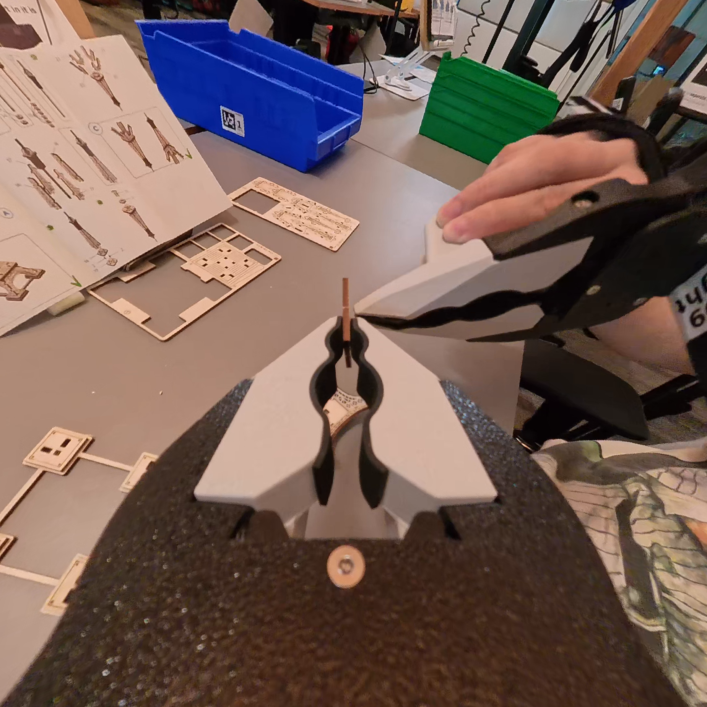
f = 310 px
1. How far back from the lens is the green bin located at (486, 107) (millimetres)? Tell me briefly.
About 702 mm from the camera.
2. How far back from the lens is the open instruction sheet located at (80, 155) (millimetres)? Tell me briefly.
About 262 mm from the camera.
3. How far back from the lens is the blue bin located at (259, 95) (millimetres)? Tell me briefly.
About 440 mm from the camera.
4. How far back from the lens is pixel (239, 650) (millimetres)? Tell me briefly.
About 41 mm from the camera.
5. How far back from the lens is pixel (116, 342) (millimetres)? Tell me briefly.
About 249 mm from the camera.
6. How far back from the lens is pixel (678, 628) (millimetres)? Tell me briefly.
About 175 mm from the camera.
